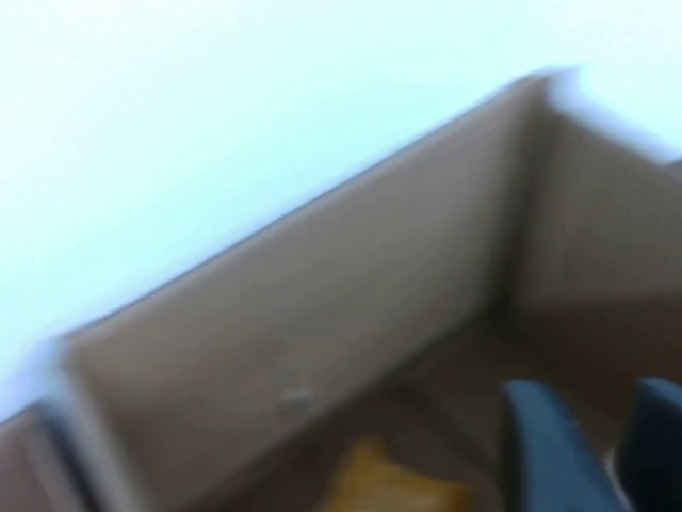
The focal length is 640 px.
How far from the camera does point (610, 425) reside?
1.366ft

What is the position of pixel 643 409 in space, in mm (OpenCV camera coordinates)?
(49, 23, 104)

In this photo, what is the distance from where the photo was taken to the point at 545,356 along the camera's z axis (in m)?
0.456

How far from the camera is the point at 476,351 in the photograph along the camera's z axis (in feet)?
1.518

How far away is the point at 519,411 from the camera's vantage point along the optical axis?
0.344 feet

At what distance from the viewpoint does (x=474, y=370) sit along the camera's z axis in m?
0.452

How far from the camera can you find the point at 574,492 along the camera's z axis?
2.95 inches

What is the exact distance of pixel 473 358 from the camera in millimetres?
458

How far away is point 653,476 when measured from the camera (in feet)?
0.327

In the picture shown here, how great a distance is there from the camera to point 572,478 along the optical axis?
7.8cm
